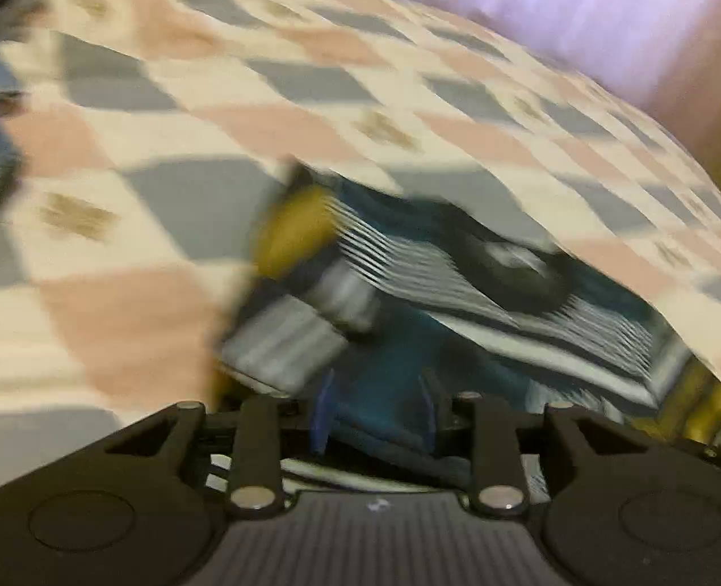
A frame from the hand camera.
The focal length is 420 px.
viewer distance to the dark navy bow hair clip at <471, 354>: not in this picture
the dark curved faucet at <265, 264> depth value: can't see any dark curved faucet
